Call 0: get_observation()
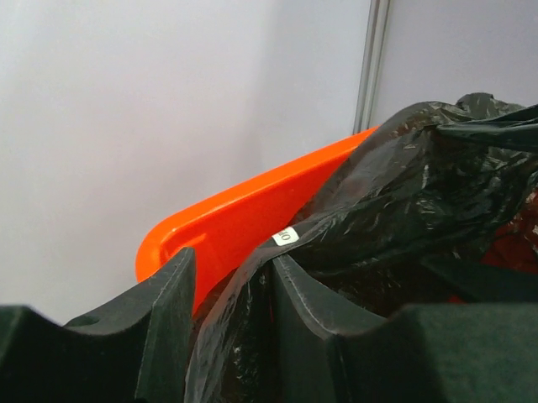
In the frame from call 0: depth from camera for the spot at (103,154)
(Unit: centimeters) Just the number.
47.0
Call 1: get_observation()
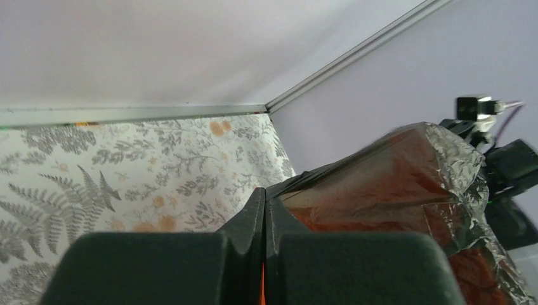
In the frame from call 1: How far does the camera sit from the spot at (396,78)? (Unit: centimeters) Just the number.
71.1
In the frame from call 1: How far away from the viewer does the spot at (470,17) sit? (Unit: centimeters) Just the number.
61.5
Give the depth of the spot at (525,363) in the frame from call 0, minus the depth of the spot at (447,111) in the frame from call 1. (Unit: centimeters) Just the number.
-63.6
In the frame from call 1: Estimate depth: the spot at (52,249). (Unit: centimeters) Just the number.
30.5
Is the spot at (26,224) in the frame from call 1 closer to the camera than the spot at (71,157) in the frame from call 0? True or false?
True
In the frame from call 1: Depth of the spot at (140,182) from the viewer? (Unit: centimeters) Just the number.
42.1
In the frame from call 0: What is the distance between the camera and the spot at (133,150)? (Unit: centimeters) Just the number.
49.9
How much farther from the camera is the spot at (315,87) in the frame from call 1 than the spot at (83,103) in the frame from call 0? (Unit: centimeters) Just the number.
40.2
